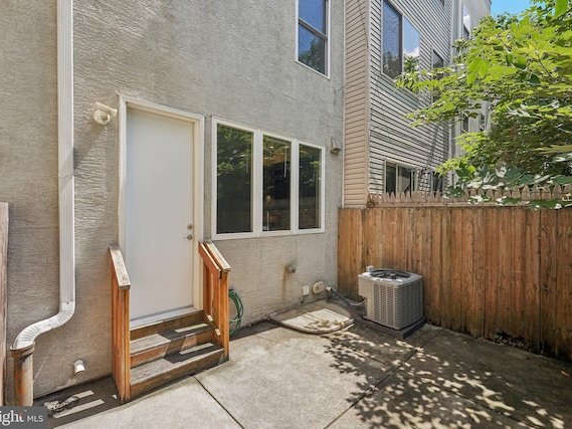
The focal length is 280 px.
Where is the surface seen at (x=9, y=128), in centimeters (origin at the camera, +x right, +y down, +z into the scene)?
(-223, -70, 236)

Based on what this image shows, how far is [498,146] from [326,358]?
3.68 meters

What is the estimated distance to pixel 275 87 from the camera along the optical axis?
4227 millimetres

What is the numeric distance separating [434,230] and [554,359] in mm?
1957

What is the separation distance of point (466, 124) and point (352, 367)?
9.65 meters

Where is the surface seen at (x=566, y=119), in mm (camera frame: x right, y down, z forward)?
(3022, -1029, 2823)

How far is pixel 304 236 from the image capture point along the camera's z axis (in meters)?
4.75

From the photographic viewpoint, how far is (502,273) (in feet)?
11.3

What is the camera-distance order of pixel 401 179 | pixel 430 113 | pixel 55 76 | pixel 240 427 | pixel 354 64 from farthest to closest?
pixel 401 179 > pixel 354 64 > pixel 430 113 > pixel 55 76 > pixel 240 427

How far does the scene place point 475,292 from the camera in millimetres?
3672

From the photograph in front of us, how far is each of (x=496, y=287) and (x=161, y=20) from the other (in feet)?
17.1

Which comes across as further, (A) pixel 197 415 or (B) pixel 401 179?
(B) pixel 401 179

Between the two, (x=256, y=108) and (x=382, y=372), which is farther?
(x=256, y=108)

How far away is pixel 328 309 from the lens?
452cm

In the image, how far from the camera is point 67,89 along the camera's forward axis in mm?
2572

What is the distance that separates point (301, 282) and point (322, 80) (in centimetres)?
362

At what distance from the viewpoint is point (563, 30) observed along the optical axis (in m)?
2.44

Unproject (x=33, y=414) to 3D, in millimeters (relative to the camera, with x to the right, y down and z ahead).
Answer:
(-1913, 1523, 2211)

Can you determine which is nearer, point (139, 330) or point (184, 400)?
point (184, 400)

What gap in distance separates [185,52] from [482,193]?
4.19 metres

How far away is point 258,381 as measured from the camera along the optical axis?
2.71 metres

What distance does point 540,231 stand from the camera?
3156 millimetres

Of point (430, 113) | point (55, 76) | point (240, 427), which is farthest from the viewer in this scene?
point (430, 113)
